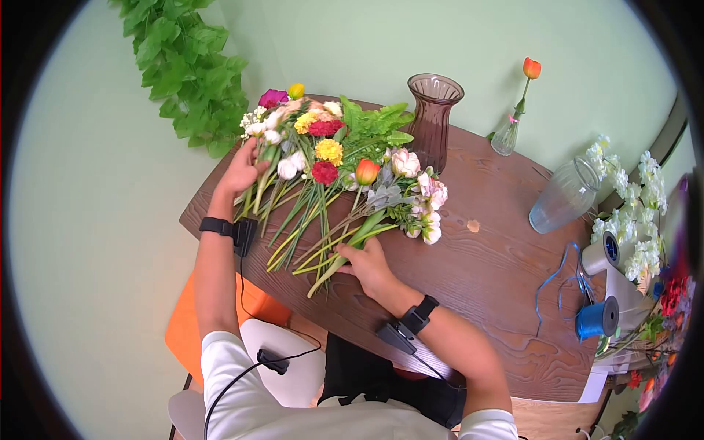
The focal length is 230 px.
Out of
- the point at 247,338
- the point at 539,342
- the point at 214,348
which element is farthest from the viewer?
the point at 247,338

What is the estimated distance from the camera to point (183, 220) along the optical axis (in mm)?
500

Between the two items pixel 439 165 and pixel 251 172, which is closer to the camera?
pixel 251 172

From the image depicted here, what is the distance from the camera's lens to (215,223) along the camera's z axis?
0.315 metres

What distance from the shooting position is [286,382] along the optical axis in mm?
542

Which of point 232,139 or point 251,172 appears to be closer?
point 251,172

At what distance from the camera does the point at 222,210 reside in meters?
0.323

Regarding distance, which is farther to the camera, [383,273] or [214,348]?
[383,273]

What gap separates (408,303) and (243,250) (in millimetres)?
286

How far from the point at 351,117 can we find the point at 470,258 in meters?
0.353

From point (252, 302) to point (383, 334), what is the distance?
1.930 feet

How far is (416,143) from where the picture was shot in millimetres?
397

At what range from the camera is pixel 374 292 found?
32.8cm

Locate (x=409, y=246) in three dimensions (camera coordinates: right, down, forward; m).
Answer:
(0.099, 0.045, 0.417)

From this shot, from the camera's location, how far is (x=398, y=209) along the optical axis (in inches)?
14.49

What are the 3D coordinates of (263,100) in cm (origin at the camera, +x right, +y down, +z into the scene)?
(-26.6, -34.9, 53.7)

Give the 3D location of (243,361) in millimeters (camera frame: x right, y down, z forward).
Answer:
(-143, 175, 219)

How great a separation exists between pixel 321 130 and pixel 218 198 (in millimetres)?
204

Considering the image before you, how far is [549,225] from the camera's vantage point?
0.373 meters

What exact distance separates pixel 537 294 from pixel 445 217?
0.266 meters

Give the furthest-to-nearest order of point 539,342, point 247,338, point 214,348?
point 247,338, point 539,342, point 214,348

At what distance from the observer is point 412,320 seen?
0.299m

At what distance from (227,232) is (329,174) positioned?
0.635 feet
